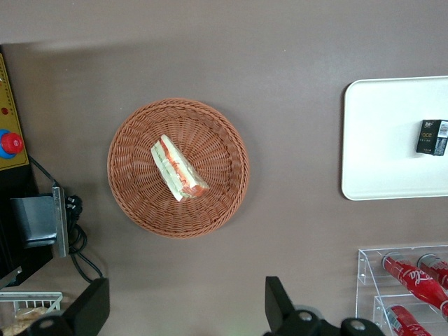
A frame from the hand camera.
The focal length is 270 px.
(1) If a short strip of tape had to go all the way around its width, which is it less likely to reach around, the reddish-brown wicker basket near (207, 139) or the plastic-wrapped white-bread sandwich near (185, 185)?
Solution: the reddish-brown wicker basket
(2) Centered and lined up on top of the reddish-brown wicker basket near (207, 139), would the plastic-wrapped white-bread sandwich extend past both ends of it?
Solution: no
